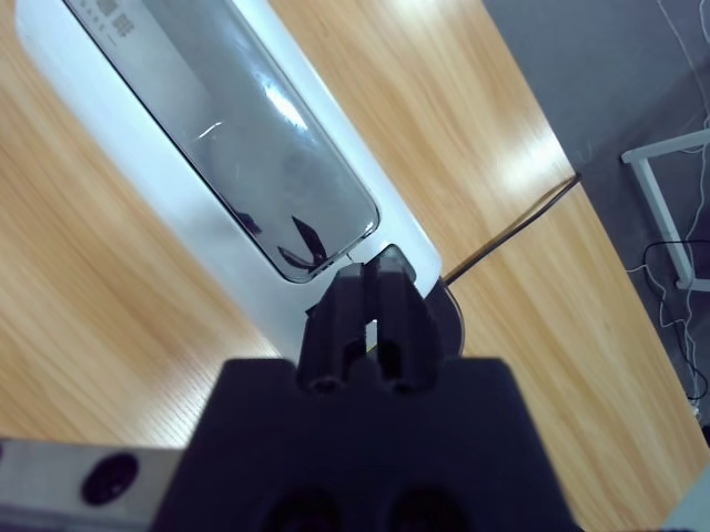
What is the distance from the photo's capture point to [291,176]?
13.3 cm

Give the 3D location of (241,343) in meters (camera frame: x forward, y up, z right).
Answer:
(0.337, -0.062, -0.126)

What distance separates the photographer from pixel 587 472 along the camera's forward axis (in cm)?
48.3

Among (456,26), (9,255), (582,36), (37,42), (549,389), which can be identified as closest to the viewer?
(37,42)

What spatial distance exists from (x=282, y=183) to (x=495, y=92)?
0.385m

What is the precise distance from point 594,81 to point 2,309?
194.3cm

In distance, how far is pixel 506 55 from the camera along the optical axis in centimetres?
40.5

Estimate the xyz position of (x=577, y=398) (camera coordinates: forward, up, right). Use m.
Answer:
(0.469, -0.166, 0.305)

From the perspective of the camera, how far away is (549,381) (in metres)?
0.453

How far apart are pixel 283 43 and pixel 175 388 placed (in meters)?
0.315

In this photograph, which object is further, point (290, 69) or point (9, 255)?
point (9, 255)

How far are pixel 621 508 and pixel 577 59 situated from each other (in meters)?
1.640

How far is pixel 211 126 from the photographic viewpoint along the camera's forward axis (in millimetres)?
125

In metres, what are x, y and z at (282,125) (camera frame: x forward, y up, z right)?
(0.132, 0.063, -0.033)

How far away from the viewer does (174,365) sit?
1.051 ft

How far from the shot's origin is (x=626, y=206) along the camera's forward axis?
148.5 centimetres

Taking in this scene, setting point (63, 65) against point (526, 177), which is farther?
point (526, 177)

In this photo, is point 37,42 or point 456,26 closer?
point 37,42

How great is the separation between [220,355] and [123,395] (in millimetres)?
92

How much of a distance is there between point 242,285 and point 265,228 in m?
0.025

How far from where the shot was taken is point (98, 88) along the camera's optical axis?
0.380ft

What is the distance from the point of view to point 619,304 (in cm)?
48.1

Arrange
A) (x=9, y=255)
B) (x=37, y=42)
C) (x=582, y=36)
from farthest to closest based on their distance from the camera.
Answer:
1. (x=582, y=36)
2. (x=9, y=255)
3. (x=37, y=42)
